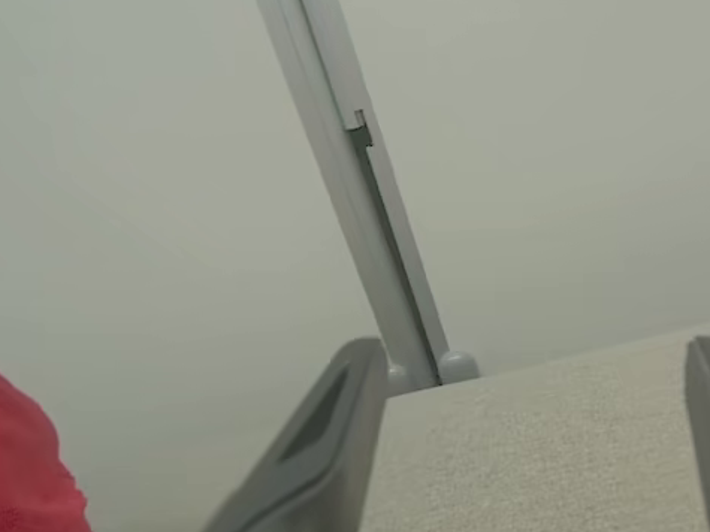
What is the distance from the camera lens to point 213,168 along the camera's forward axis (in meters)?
0.743

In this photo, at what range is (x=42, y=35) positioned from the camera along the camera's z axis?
73.3 centimetres

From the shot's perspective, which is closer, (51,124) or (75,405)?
(51,124)

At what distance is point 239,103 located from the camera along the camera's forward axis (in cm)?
72.0

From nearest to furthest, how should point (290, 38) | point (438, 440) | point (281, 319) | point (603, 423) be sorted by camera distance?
point (603, 423) < point (438, 440) < point (290, 38) < point (281, 319)

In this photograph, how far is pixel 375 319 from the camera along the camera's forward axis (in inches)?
29.90

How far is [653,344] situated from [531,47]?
1.126 feet

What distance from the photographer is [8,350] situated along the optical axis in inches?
33.07

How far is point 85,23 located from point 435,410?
1.660 feet

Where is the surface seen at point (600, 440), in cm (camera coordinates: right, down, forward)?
(11.4, 8.2, 32.9)

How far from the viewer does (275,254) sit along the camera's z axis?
759mm

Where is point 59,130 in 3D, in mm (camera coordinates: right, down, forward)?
(-266, -124, 758)

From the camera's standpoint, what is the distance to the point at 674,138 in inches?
25.36

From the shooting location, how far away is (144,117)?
74.0 cm

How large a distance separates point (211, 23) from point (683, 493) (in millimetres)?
587

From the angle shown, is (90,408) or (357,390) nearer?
(357,390)

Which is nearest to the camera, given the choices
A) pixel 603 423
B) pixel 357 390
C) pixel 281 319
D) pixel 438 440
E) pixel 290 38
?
pixel 357 390

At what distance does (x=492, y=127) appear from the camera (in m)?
0.678

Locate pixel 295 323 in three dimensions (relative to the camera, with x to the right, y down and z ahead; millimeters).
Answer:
(-58, 59, 779)

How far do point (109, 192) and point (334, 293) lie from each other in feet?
0.751

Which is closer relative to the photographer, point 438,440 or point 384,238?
point 438,440

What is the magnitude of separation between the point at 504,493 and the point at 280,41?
504 mm

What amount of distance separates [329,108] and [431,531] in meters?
0.478
